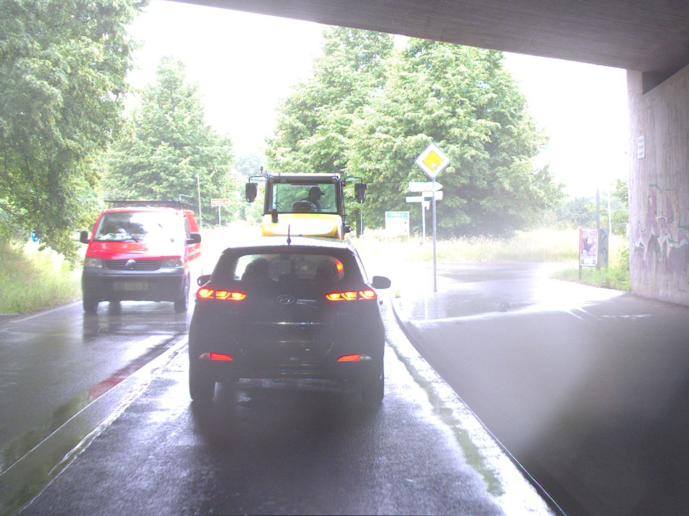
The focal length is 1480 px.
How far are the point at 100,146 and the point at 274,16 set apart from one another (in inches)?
338

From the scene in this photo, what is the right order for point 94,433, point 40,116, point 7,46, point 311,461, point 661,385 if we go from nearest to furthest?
point 311,461
point 94,433
point 661,385
point 40,116
point 7,46

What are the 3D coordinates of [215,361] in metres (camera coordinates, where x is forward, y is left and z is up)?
(12.36, 1.08, -0.87)

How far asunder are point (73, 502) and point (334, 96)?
63807 mm

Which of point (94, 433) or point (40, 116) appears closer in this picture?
point (94, 433)

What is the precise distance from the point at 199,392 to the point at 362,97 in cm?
5868

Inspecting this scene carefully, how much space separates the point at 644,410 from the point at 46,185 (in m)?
22.9

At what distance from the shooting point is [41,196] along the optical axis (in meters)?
37.4

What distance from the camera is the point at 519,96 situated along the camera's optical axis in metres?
61.8

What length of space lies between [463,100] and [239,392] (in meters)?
49.5

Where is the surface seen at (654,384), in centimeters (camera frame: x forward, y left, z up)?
(1343, -281, -114)

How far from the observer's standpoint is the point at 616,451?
956 centimetres

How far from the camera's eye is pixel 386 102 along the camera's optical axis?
6416cm

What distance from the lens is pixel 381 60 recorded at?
72381 millimetres

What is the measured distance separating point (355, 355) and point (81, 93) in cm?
1716

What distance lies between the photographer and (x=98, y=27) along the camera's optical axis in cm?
2748

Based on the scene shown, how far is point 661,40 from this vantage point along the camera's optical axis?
2434 cm

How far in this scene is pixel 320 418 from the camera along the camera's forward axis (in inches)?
475

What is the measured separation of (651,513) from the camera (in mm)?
7472

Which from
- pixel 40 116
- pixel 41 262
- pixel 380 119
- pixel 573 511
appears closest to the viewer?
pixel 573 511

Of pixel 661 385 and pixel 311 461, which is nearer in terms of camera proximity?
pixel 311 461

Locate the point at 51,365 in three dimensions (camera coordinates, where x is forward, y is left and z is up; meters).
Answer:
(16.40, 3.26, -1.19)

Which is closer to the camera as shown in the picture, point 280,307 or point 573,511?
point 573,511
